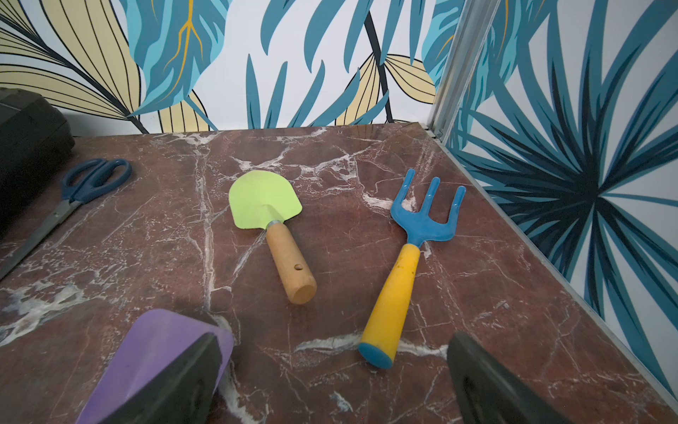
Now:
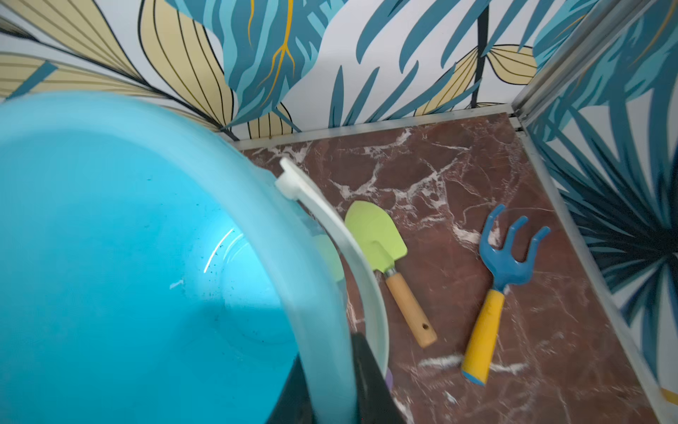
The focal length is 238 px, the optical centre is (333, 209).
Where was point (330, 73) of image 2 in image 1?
[240, 62]
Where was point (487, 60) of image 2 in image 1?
[387, 70]
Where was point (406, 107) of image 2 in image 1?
[325, 115]
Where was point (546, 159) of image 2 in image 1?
[466, 164]
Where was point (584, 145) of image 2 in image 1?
[489, 135]
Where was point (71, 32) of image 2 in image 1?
out of view
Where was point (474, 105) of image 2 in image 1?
[390, 121]
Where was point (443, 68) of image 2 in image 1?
[348, 72]
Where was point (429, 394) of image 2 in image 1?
[306, 397]
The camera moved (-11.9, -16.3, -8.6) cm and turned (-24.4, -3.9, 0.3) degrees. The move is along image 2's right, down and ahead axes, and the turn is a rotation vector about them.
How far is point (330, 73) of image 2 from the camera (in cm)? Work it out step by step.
Same point in image 1: (240, 62)
Lens distortion: small, but non-square pixels can throw off triangulation
Depth by eye ~ 34.0 cm
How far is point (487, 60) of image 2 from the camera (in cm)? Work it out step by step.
Same point in image 1: (387, 70)
Lens distortion: small, but non-square pixels can throw off triangulation
Depth by eye ~ 36.1 cm
